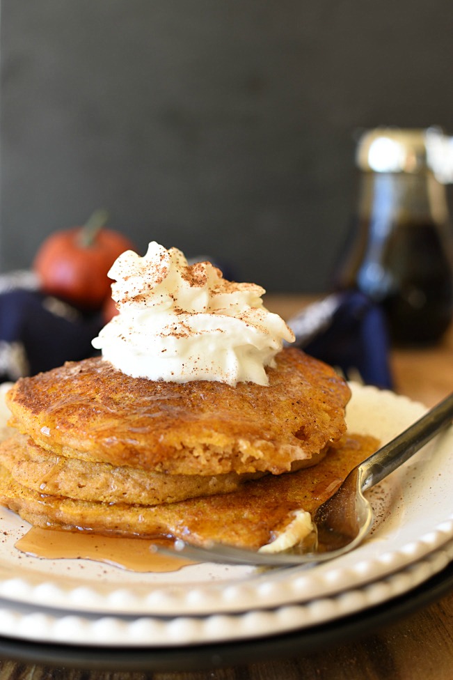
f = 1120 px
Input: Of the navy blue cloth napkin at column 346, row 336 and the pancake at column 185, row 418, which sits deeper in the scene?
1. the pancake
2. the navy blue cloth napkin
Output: 2
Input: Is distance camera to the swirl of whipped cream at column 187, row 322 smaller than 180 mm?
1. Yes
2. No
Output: 2
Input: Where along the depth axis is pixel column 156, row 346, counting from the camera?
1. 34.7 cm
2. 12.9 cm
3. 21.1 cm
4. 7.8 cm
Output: 1
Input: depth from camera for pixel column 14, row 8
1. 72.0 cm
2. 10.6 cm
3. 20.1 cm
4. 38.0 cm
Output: 1
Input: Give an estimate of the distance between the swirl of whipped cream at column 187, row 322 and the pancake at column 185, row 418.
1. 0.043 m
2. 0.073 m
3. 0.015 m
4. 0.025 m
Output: 1
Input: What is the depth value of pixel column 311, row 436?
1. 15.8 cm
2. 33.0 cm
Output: 2
